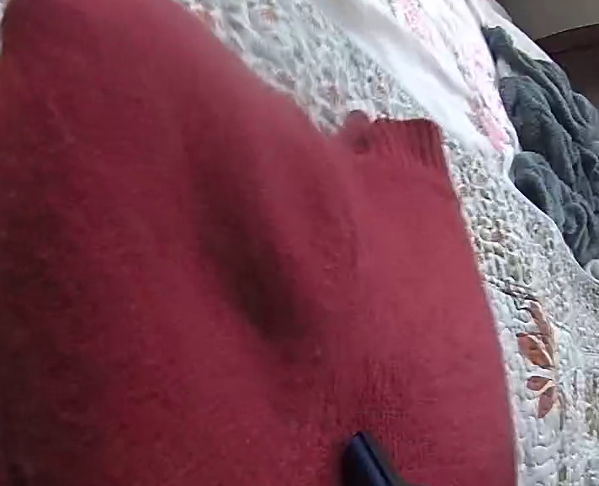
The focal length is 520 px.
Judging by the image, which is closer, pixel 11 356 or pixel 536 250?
pixel 11 356

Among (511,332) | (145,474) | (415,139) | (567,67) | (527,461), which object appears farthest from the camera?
(567,67)

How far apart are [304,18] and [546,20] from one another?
180.9 centimetres

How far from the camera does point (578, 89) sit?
4.883ft

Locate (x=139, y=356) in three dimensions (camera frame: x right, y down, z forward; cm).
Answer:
(-2.7, 1.9, 8.4)

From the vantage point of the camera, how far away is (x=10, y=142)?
0.09 metres

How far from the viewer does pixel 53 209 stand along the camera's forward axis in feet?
0.28

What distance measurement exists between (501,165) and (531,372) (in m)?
0.29

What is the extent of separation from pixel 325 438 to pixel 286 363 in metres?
0.02

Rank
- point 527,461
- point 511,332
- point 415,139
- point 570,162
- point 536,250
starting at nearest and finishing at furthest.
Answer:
point 415,139 → point 527,461 → point 511,332 → point 536,250 → point 570,162

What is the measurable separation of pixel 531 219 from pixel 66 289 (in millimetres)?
682

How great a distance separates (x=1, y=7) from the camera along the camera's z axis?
13.8 centimetres

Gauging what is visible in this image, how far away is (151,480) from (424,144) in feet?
0.83

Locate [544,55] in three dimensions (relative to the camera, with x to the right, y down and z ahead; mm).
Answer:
(656, -495, 1183)

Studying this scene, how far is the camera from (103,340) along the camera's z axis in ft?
0.27

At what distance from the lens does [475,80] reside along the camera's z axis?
0.79 meters

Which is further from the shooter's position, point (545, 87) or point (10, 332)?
point (545, 87)

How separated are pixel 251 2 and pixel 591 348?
2.833 ft

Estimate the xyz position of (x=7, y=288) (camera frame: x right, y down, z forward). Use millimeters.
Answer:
(-52, 7, 82)

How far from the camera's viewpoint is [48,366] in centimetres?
7.7

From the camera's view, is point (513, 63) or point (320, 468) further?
point (513, 63)

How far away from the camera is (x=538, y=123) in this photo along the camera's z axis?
901mm

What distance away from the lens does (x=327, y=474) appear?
4.18 inches
